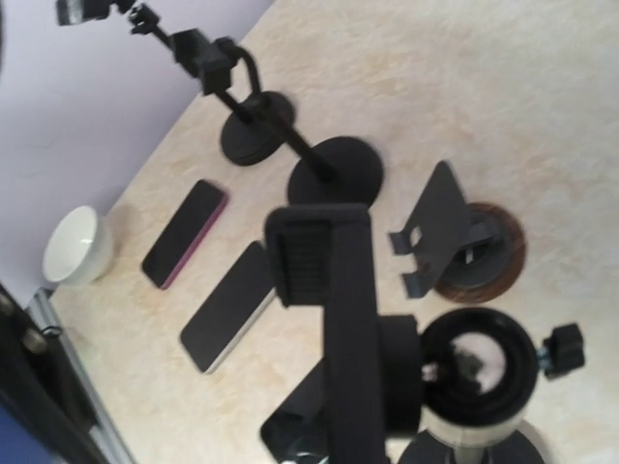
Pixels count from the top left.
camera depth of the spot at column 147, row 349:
573 mm.
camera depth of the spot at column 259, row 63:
721 mm.
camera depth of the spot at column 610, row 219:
362 mm.
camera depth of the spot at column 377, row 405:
68 mm.
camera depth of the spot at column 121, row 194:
808 mm.
